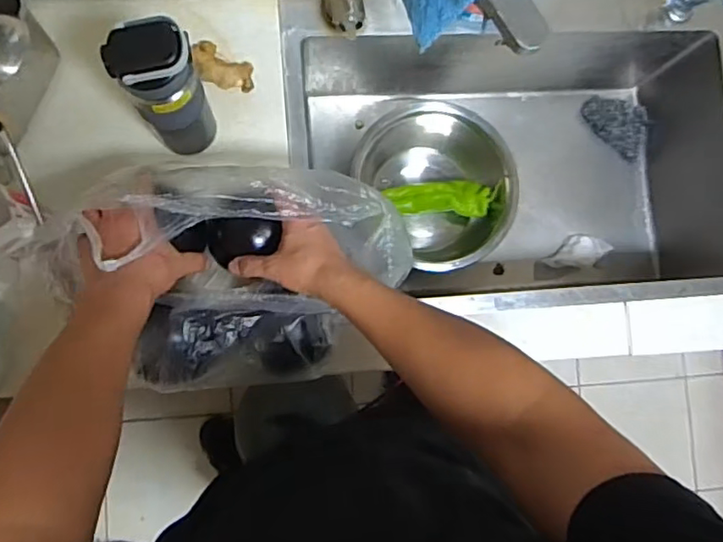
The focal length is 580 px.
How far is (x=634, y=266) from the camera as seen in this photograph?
1.024 metres

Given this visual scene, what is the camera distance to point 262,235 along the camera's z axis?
2.124 ft

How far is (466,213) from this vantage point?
938 millimetres

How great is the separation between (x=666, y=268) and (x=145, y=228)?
2.755 feet

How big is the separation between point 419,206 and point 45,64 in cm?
55.3

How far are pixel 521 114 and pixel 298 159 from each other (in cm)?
47.3

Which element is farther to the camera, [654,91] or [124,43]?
[654,91]

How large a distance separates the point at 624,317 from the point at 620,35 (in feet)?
1.384

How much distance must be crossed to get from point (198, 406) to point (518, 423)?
125.1cm

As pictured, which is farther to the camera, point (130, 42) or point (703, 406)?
point (703, 406)

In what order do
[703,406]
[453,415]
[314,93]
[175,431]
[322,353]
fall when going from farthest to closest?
[703,406] > [175,431] > [314,93] > [322,353] > [453,415]

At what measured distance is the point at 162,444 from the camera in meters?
1.489

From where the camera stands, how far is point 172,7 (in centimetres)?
75.6

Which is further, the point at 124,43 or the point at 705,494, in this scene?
the point at 705,494

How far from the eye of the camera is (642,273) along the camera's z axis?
3.352ft

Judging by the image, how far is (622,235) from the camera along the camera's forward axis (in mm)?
1027

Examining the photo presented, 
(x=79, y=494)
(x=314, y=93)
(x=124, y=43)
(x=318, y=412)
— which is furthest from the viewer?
(x=318, y=412)

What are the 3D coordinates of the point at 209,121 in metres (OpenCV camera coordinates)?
(-0.189, -0.186, 0.719)

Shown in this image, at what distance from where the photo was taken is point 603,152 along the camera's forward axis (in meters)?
1.026

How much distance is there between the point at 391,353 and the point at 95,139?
0.490 metres

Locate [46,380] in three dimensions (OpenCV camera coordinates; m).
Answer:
(-0.230, 0.080, 0.421)

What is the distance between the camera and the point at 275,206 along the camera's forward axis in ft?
1.992

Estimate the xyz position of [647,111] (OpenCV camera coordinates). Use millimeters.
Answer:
(502, -280, 1013)
